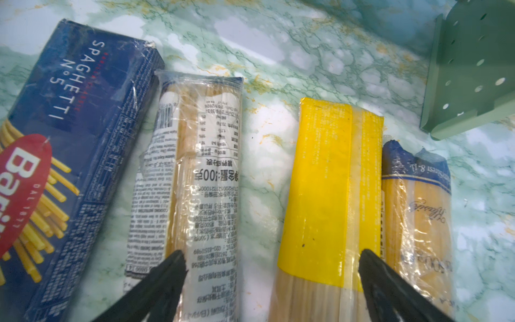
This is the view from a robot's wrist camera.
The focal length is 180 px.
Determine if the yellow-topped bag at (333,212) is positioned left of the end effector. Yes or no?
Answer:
No
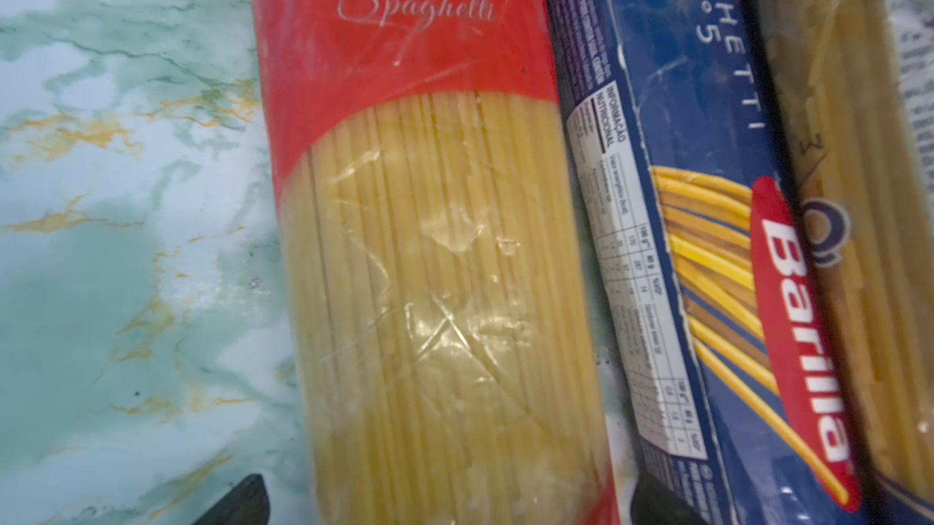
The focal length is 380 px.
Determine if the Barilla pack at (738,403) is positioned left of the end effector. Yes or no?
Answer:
No
